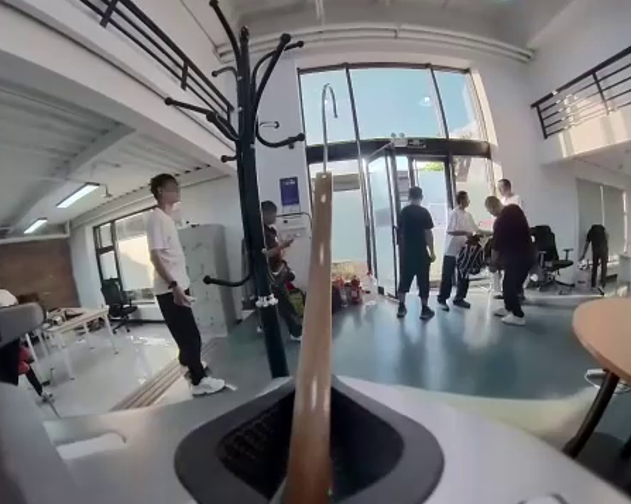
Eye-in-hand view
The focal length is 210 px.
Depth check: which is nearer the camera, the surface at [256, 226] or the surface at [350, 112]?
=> The surface at [256, 226].
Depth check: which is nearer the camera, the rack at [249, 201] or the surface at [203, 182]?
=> The rack at [249, 201].
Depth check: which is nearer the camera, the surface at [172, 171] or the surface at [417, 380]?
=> The surface at [417, 380].
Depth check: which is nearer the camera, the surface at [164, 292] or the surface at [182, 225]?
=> The surface at [164, 292].
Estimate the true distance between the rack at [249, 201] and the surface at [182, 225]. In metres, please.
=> 3.73 m.
